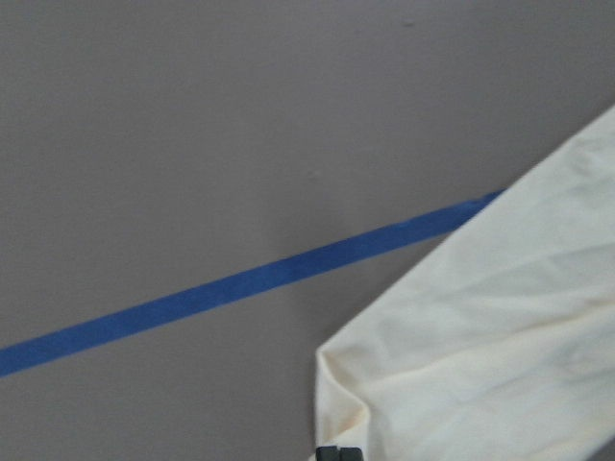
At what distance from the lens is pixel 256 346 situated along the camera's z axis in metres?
0.173

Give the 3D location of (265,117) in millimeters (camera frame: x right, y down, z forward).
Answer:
(-17, -46, 176)

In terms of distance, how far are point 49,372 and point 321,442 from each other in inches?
4.16

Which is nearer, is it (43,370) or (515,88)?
(43,370)

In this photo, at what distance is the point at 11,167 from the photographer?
0.545ft

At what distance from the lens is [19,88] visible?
167 millimetres

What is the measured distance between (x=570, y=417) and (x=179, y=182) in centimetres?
18.5

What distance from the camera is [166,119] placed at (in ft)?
0.565

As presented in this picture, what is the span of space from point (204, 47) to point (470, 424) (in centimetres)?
18.3

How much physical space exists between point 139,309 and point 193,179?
0.176ft

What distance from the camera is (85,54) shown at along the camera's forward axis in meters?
0.170

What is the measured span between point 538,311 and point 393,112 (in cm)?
10.1

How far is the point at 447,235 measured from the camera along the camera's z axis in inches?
7.17

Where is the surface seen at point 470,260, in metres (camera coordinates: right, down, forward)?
(0.066, 0.011, 0.181)

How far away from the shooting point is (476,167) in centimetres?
18.4

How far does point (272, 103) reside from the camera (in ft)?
0.578

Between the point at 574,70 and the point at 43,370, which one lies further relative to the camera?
the point at 574,70

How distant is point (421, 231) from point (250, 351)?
3.27 inches

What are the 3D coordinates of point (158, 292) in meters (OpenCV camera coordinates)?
(-0.057, 0.023, 0.170)

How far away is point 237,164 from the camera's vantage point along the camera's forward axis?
17.4cm
